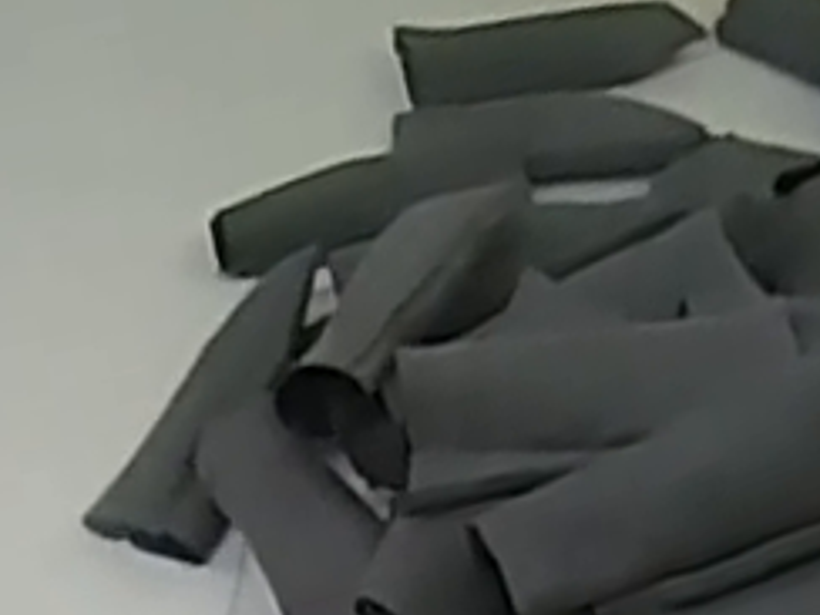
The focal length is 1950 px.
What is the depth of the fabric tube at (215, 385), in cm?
57.3
